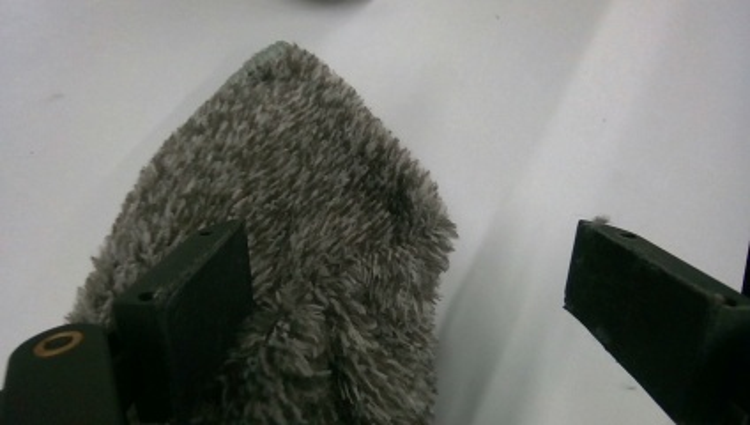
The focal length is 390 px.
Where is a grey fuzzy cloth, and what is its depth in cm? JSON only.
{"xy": [282, 160], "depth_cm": 12.6}
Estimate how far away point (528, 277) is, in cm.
13.4
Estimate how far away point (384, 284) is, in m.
0.11
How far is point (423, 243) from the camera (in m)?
0.11
